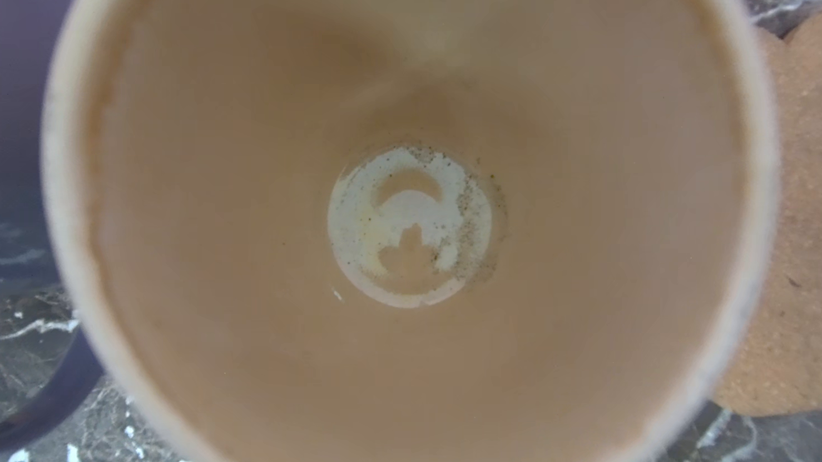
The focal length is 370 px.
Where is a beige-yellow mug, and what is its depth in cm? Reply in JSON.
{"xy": [427, 164], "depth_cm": 12.4}
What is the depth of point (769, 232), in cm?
4.1
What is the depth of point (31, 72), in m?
0.06
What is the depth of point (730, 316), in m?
0.04
